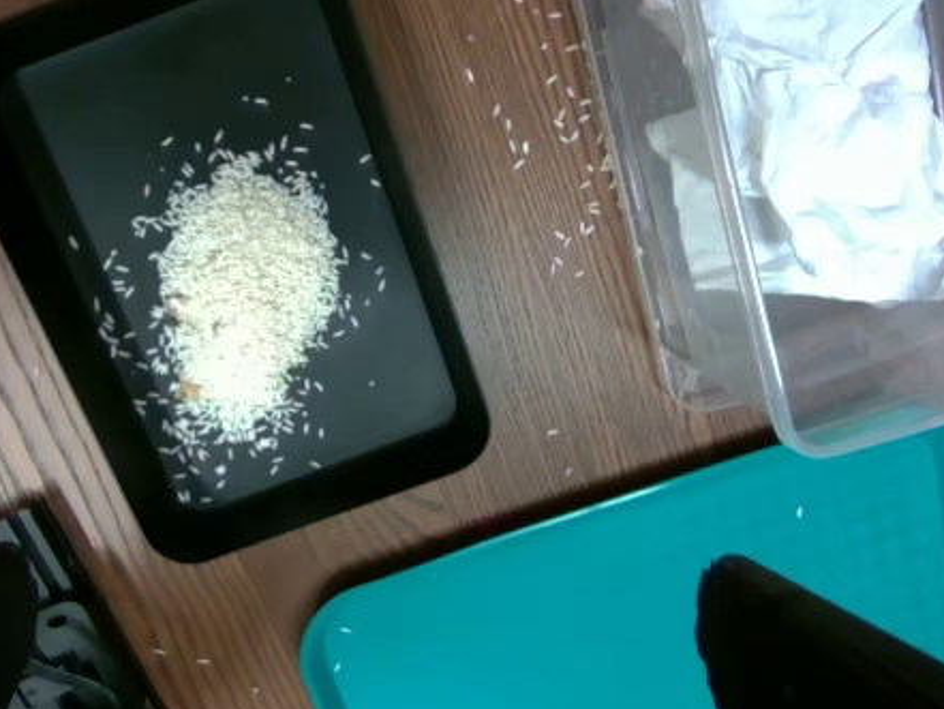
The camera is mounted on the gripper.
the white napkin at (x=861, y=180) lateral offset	Right 23.3 cm
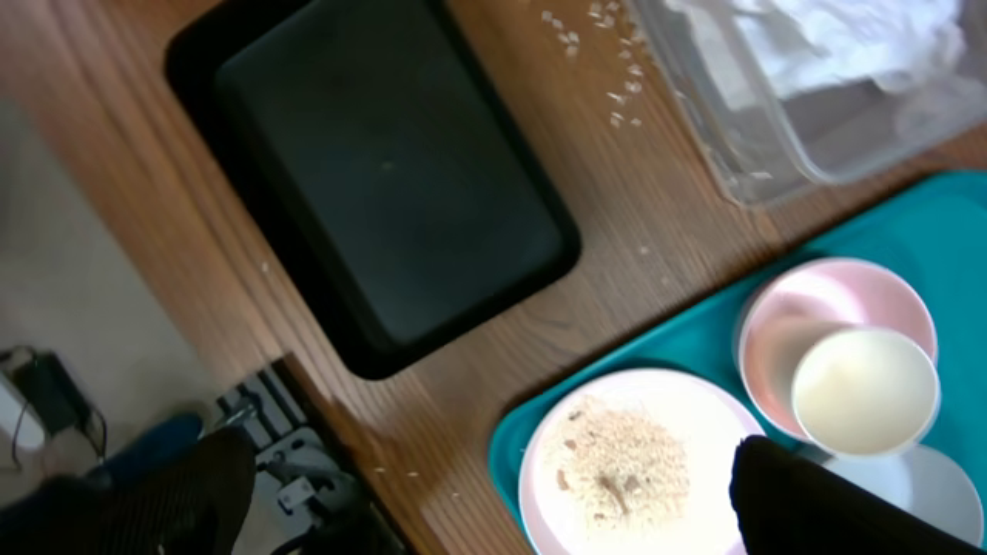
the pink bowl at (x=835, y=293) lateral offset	Right 22.0 cm
